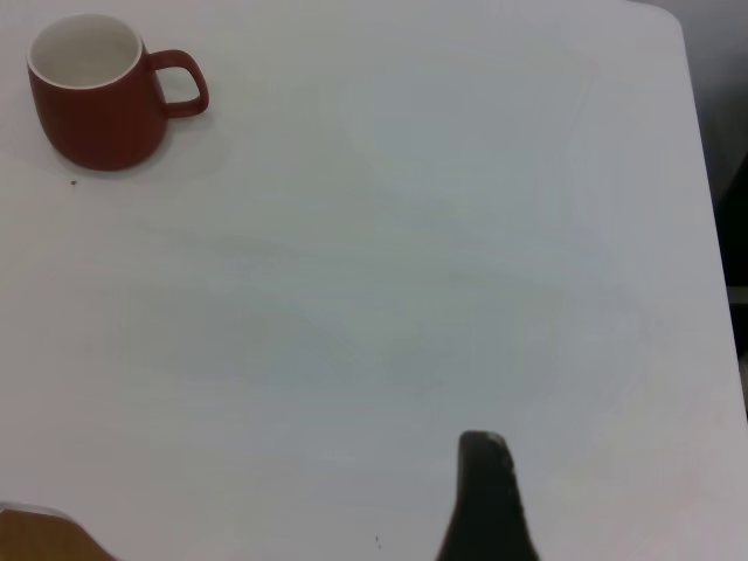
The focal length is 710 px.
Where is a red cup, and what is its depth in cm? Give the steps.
Pixel: (101, 118)
Endpoints: (46, 135), (146, 50)
Apparent span = √((146 - 46)² + (135 - 50)²) = 131 px
Actual span ≈ 10.1 cm
Distance from the camera = focal length · actual span / apparent span = 710 · 10.1 / 131 = 54.7 cm
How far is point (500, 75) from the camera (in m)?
0.656
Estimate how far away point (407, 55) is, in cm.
66.1
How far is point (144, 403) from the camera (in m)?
0.476
